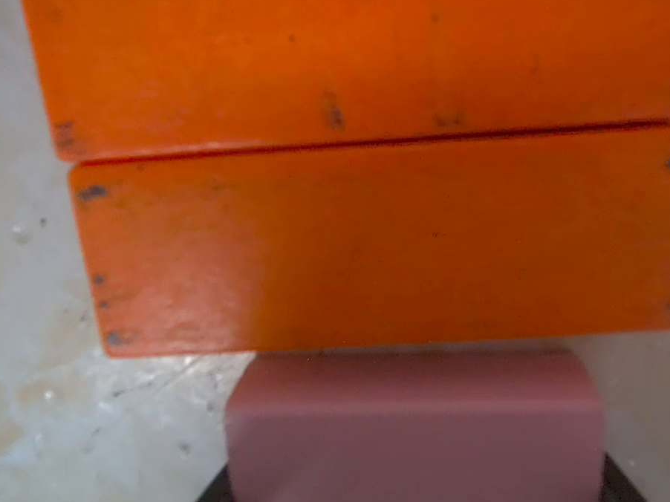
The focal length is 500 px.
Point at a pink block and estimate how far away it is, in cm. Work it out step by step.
Position in the image: (393, 457)
Edges: (229, 458), (603, 457)
Apparent size = √((603 - 229)² + (458 - 457)²) = 374 px
Actual size ≈ 5.9 cm
Distance = focal length · actual size / apparent size = 500 · 5.9 / 374 = 7.9 cm
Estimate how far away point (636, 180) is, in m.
0.071
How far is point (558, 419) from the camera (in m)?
0.077
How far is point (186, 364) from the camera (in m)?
0.094
